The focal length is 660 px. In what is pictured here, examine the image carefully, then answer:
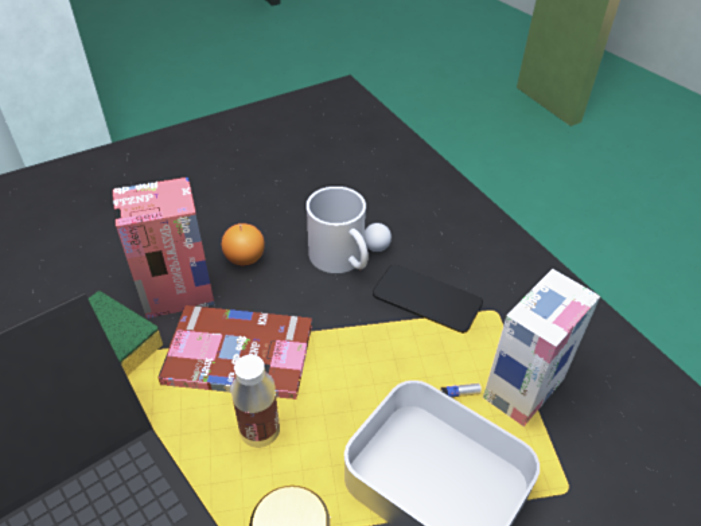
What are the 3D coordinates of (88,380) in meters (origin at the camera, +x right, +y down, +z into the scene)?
(-0.283, 0.127, 0.712)

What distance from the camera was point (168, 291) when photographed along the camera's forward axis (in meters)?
0.876

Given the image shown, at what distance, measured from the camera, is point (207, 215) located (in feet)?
3.446

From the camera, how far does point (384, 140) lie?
1.203 metres

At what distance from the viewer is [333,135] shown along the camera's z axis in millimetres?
1212

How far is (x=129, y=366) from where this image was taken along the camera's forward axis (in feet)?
2.710

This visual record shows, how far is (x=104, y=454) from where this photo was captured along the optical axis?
74.0cm

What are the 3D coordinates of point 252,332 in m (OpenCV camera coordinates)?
(-0.129, 0.092, 0.863)

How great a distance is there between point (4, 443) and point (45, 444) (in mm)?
39

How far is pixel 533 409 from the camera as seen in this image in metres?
0.773

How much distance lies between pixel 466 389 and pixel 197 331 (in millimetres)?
356

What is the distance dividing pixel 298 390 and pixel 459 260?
1.084ft

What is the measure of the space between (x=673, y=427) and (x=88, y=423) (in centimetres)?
68.9

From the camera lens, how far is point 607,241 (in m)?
2.339

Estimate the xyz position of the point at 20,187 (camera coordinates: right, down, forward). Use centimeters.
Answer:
(-53.9, -12.3, 109.2)

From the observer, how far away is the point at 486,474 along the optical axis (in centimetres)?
74.0

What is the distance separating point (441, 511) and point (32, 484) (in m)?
0.440
